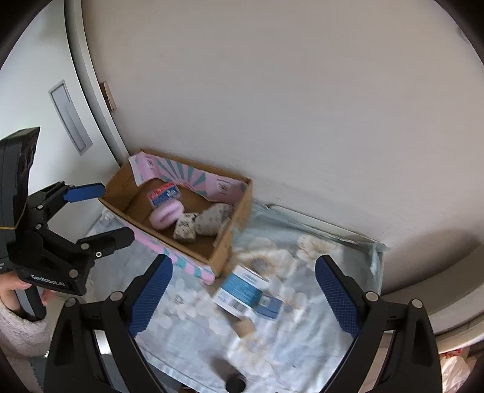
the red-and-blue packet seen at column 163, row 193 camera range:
16.1 inches
